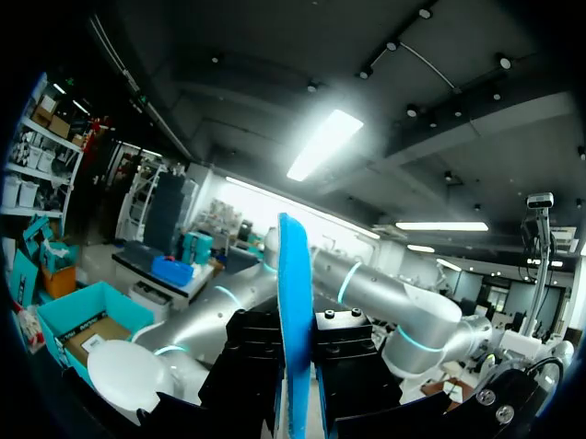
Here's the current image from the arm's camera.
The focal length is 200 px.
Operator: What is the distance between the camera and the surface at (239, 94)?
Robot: 236 centimetres.
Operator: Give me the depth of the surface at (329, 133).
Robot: 188 centimetres.
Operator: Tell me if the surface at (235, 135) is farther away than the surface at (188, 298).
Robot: Yes.
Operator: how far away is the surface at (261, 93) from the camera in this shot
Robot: 241 centimetres.
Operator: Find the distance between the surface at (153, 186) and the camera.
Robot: 365 centimetres.
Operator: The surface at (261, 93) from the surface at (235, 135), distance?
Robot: 153 centimetres.
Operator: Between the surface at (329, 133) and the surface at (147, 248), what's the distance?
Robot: 210 centimetres.
